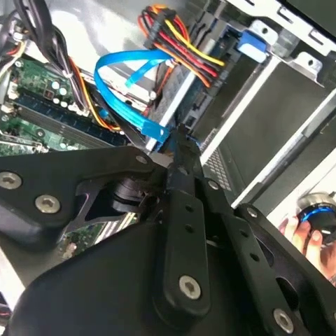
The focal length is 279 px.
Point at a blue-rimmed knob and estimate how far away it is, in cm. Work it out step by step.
Position in the image: (318, 213)
Opposite edges: (311, 193), (328, 244)
Size in pixels = √((328 - 311)² + (244 - 193)²) = 54 px
Real size ≈ 7.8 cm
Distance from the camera = focal length · real size / size in pixels = 279 · 7.8 / 54 = 40.3 cm
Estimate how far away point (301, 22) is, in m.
0.14
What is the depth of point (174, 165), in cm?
12.3
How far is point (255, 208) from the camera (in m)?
0.12
